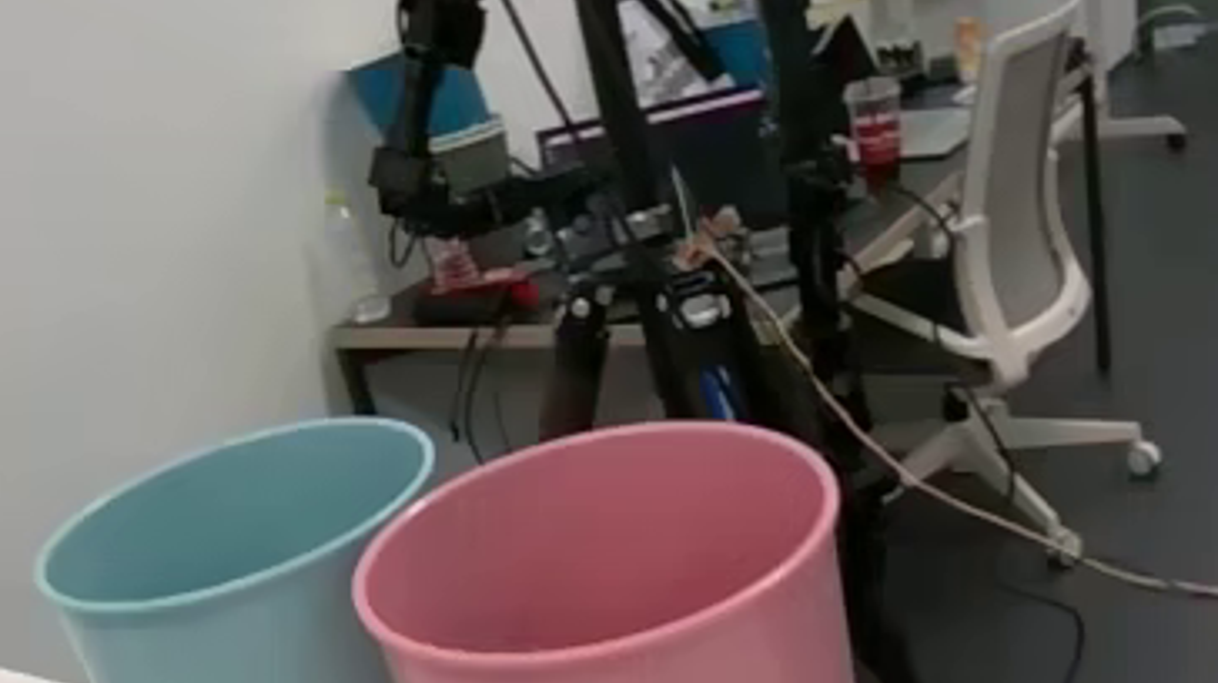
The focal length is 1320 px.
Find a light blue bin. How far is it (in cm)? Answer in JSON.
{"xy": [219, 627], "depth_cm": 46.9}
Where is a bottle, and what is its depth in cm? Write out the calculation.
Location: (349, 272)
Edges: (324, 208), (364, 322)
Size in the image = sqrt((364 - 324)**2 + (322 - 208)**2) = 121 px
Real size ~ 18.8 cm
Depth = focal length * real size / size in the image = 1320 * 18.8 / 121 = 205.1 cm
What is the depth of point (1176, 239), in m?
3.736
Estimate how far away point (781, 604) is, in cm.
38.6
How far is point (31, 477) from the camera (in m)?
1.692
